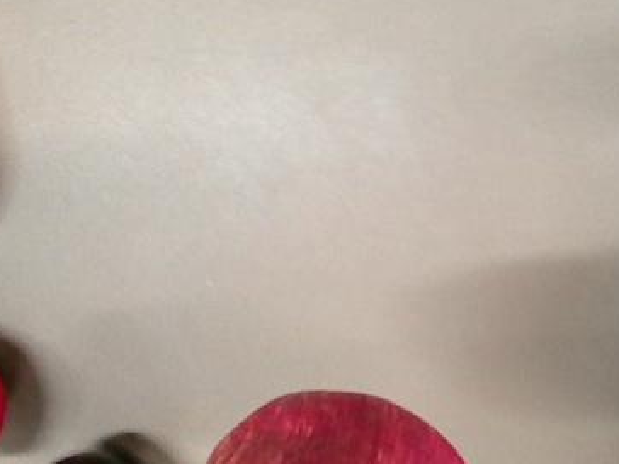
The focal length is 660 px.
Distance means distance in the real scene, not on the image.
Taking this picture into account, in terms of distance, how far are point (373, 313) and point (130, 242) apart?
0.387 feet

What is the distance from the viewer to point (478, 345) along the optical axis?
280mm

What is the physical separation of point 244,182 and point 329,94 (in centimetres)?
5.3

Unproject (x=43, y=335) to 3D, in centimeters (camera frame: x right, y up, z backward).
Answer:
(-13.3, -5.3, -34.0)

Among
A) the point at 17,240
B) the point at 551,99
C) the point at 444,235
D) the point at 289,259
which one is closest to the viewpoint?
the point at 551,99

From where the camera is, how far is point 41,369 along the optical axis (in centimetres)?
34.5

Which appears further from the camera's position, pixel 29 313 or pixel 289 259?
pixel 29 313

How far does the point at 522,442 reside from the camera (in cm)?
28.3

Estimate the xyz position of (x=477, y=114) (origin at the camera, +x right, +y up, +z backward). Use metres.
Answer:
(0.067, 0.046, -0.262)

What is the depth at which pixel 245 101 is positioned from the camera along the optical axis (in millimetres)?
287

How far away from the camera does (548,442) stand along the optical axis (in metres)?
0.279

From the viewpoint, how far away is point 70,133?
1.026 feet

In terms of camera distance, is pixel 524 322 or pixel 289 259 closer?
pixel 524 322

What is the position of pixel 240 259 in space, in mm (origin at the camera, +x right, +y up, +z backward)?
(-30, -13, -302)

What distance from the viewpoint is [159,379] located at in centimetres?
32.7

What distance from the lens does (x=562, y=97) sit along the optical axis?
0.252 metres

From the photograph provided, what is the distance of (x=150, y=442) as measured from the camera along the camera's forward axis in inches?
13.24

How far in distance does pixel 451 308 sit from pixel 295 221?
78 millimetres

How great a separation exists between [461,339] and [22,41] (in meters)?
0.233

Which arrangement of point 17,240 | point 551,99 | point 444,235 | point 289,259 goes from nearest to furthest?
point 551,99
point 444,235
point 289,259
point 17,240

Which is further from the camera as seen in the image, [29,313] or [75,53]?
[29,313]

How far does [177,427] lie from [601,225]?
0.727ft

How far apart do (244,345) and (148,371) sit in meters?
0.053
